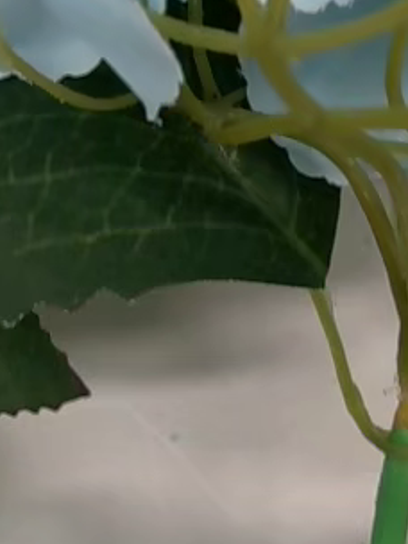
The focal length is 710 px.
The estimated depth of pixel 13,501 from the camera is 14 centimeters.
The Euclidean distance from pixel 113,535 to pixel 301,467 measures 4 centimeters.
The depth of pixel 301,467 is 13 centimeters.
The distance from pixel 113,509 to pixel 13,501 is 2 centimeters.
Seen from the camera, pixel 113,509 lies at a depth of 14 centimeters.
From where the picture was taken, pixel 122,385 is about 13 centimeters away.
